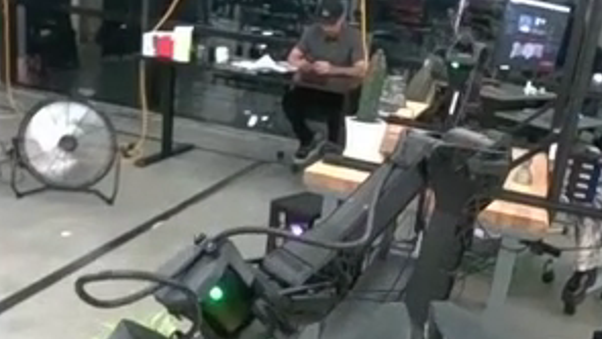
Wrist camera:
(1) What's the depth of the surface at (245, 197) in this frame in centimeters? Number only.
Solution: 437
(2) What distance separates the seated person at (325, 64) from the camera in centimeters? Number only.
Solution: 398
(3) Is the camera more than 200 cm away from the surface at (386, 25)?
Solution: yes
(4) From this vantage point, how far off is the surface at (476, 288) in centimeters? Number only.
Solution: 309
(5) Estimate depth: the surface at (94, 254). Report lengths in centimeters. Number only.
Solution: 327
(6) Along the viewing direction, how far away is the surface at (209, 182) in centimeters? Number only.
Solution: 454
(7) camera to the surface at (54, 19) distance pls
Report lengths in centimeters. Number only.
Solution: 511
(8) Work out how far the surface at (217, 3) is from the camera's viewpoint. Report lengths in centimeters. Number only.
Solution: 474
